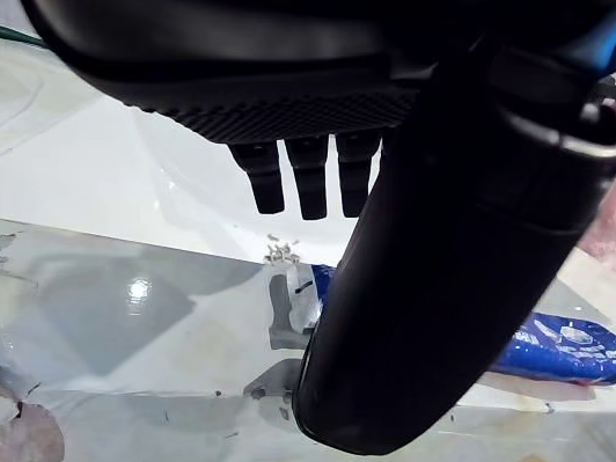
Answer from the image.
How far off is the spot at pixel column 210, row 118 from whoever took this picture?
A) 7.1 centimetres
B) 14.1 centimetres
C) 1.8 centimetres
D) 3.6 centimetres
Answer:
A
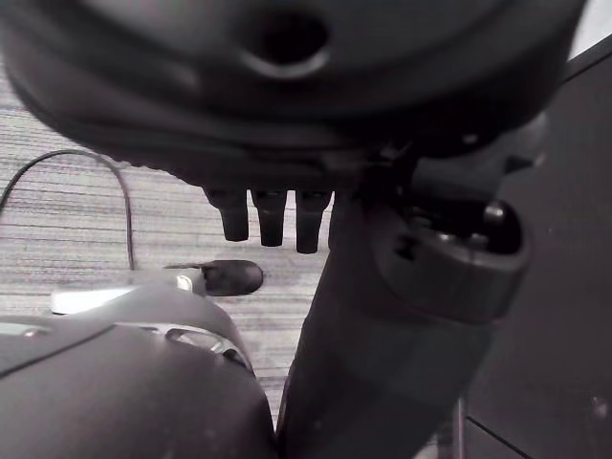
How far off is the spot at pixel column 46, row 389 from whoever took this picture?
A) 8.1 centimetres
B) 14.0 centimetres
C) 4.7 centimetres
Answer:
A
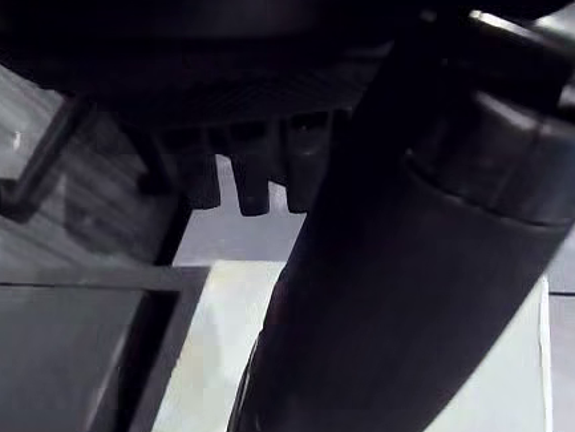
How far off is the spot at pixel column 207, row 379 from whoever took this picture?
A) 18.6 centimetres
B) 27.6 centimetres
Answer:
A
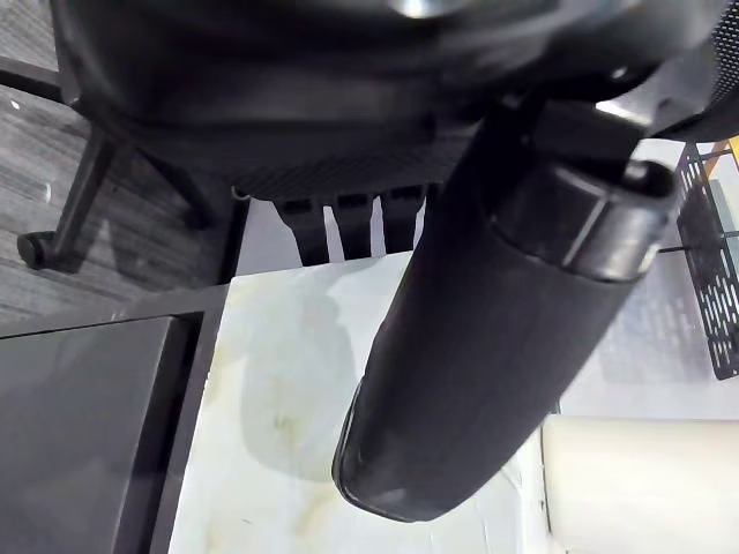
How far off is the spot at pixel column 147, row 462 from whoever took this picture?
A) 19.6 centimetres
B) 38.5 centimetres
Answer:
A
